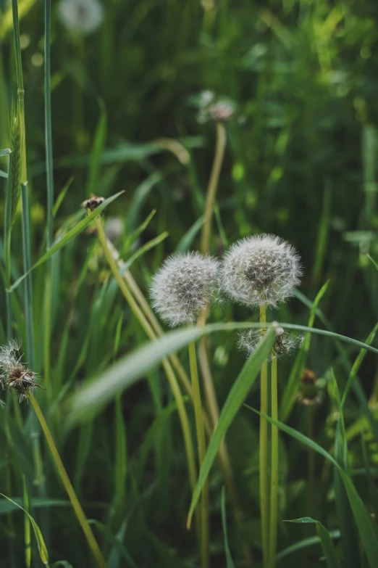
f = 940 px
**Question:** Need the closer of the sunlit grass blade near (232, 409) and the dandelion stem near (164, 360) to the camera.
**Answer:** The sunlit grass blade

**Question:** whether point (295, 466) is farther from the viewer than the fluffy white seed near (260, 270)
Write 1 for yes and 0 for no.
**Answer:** 1

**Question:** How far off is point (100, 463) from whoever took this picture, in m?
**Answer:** Approximately 0.76 meters

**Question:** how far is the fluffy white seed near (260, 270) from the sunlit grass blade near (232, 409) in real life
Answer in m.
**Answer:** Approximately 0.09 meters

